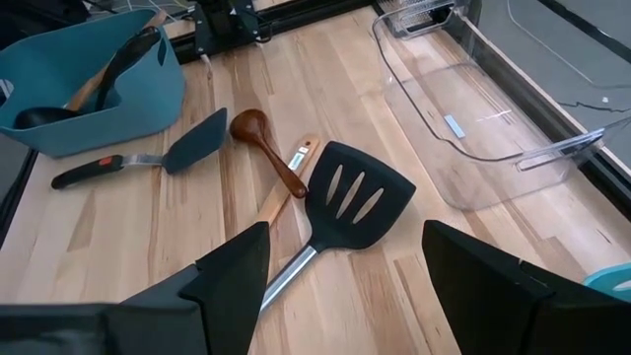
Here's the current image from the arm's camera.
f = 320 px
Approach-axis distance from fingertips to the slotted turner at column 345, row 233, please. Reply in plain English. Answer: Still 21.0 cm.
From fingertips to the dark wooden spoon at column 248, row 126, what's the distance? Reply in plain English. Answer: I estimate 38.5 cm.
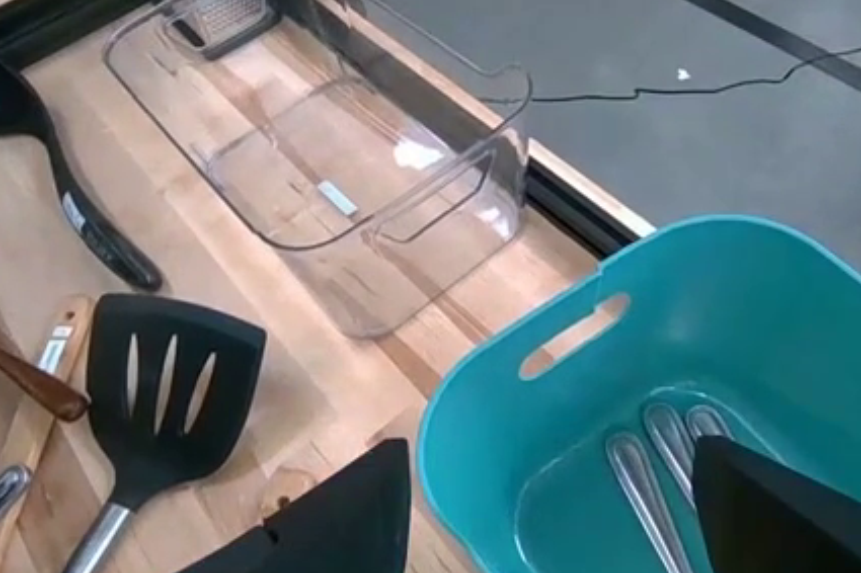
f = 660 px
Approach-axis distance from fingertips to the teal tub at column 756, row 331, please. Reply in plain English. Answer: Still 20.4 cm.
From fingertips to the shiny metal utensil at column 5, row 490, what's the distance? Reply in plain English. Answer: I estimate 40.2 cm.
